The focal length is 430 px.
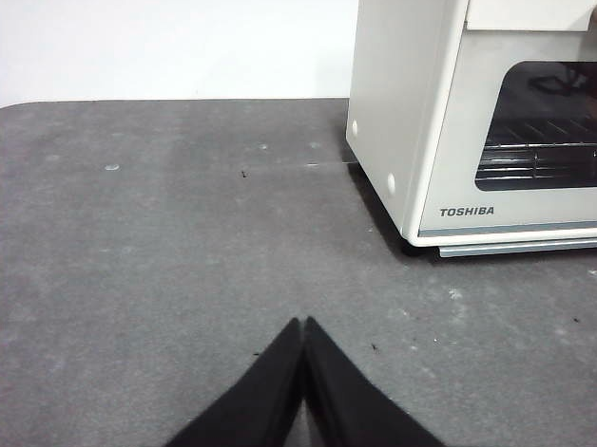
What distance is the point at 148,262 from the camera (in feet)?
1.110

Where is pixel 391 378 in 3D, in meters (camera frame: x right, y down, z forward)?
(0.054, 0.091, 0.253)

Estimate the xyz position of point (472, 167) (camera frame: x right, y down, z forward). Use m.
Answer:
(0.117, -0.038, 0.289)

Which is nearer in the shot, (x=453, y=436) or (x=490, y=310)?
(x=453, y=436)

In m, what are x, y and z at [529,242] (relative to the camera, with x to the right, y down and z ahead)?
(0.179, 0.015, 0.333)

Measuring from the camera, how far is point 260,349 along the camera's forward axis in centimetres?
26.9

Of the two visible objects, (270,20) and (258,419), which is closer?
(258,419)

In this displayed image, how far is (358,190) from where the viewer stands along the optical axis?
1.472 feet

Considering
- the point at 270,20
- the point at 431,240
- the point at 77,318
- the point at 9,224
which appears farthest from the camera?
the point at 270,20

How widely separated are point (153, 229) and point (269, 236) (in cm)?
10.1

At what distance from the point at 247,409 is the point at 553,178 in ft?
0.998

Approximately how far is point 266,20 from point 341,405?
65.9 centimetres

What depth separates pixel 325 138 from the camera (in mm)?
571

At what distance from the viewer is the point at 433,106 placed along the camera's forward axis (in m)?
0.266

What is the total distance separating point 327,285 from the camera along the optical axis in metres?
0.321

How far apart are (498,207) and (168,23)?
532mm

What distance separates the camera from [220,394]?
0.791ft

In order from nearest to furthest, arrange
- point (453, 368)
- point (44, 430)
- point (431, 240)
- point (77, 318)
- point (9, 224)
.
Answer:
1. point (44, 430)
2. point (453, 368)
3. point (77, 318)
4. point (431, 240)
5. point (9, 224)

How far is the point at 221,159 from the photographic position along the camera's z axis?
504 mm

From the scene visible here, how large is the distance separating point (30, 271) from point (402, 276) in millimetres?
279

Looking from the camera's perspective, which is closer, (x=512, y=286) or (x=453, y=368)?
(x=453, y=368)

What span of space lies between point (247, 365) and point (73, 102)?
0.583 m

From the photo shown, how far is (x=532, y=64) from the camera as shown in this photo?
0.256m
